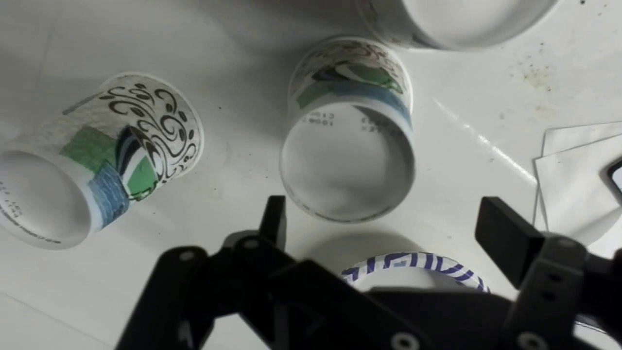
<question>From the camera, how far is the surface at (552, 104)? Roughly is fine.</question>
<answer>0.24 meters or so.</answer>
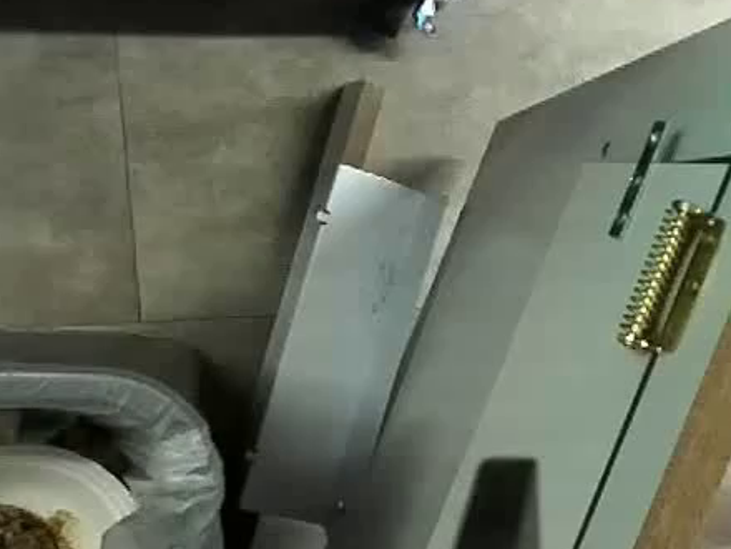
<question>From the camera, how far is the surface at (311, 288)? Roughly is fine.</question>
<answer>1.13 meters or so.</answer>
